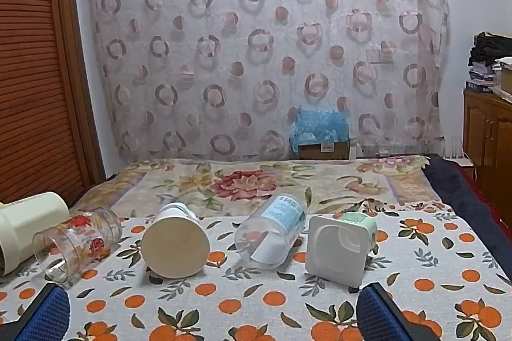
Where should a robot be, left or right of the paper cup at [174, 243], to push it away from the side edge of the picture it's nearest?
left
To spot the paper cup near the beginning of an edge-to-edge sweep of the photo, should the sweep begin at the left or right edge?
left
